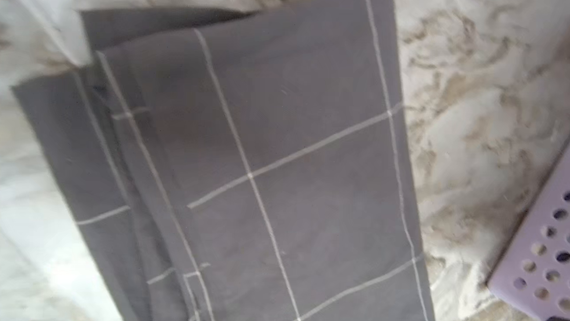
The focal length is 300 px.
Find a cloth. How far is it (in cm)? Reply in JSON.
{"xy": [224, 144], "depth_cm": 16.3}
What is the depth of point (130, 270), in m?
0.17
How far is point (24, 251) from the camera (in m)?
0.16
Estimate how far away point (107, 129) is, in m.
0.15
